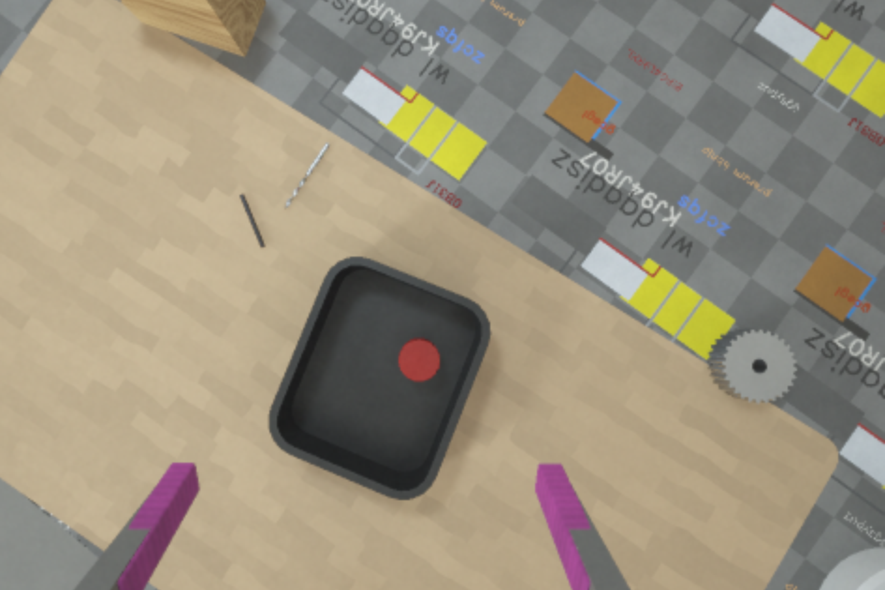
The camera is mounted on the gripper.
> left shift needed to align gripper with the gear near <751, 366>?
no
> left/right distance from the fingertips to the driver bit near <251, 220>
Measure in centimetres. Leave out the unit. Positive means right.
-8.9
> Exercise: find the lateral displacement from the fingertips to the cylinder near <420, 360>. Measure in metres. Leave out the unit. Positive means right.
0.022
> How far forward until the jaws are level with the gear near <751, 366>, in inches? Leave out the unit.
4.8
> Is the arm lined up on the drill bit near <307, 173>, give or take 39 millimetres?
no
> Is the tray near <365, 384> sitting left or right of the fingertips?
left
